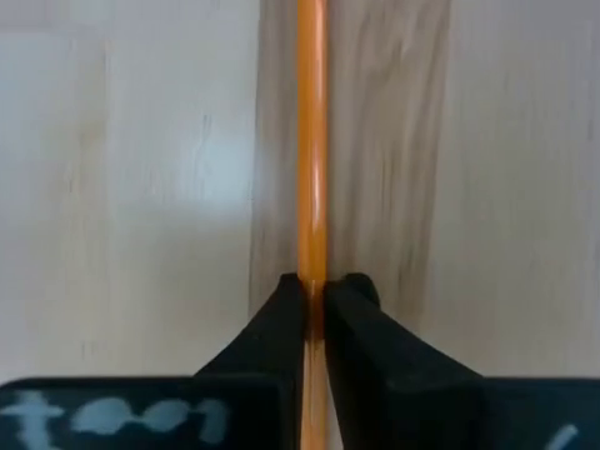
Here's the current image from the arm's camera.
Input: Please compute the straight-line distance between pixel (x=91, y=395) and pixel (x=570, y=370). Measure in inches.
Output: Close to 3.8 inches.
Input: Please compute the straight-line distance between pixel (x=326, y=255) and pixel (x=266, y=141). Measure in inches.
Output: Close to 1.1 inches.
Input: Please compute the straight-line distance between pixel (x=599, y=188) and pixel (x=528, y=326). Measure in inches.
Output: Close to 1.2 inches.
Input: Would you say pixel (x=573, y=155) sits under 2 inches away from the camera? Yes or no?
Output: No
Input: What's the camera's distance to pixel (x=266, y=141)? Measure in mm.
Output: Approximately 88 millimeters.
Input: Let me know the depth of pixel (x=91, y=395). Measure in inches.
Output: 1.3 inches, roughly.
